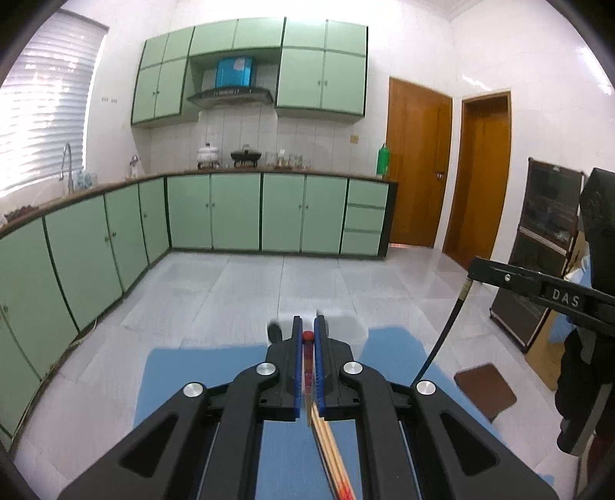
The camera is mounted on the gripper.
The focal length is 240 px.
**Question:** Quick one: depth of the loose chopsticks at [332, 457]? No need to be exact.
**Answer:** 24 cm

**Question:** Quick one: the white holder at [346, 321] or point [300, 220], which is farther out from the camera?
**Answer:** Point [300, 220]

